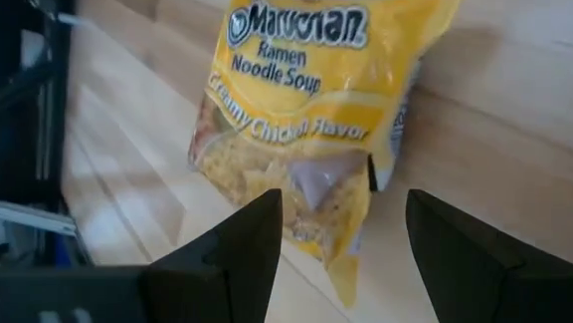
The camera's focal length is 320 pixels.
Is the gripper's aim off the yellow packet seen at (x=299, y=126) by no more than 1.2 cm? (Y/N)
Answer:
N
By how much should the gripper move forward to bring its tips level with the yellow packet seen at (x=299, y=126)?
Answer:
Around 3.4 cm forward.
